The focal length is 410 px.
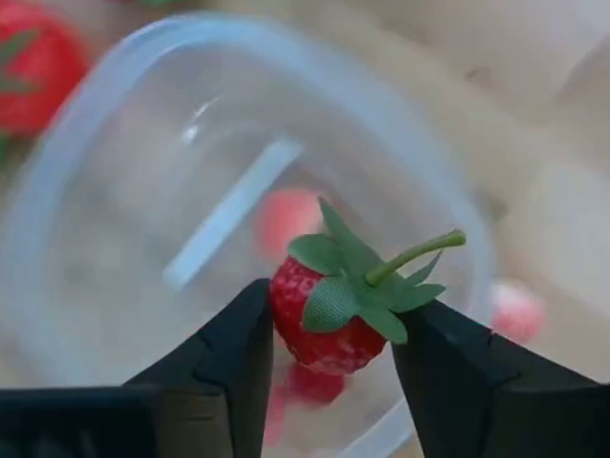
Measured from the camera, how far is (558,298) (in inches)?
6.86

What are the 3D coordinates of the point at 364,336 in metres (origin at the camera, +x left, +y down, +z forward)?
(-0.012, 0.022, 0.085)

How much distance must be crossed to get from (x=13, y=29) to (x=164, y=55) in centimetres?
6.4

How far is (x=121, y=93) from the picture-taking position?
0.15 m

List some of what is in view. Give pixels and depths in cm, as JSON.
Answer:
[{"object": "small red strawberry", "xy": [329, 312], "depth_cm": 8.3}]

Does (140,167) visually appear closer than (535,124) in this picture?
No

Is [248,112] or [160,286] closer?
[248,112]

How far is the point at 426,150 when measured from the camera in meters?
0.17

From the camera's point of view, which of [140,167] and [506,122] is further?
[140,167]

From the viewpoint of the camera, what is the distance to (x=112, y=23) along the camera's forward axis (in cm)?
19.1

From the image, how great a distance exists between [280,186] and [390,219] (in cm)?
5.1

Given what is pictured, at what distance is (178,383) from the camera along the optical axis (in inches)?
2.23

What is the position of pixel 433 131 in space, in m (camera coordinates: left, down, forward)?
(-0.054, -0.041, 0.173)

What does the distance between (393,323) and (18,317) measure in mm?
232

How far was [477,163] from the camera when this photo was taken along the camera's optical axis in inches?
6.76

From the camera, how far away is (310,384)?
0.18 m

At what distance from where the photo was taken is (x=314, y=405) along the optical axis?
0.665ft

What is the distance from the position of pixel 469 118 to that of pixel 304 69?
0.07m
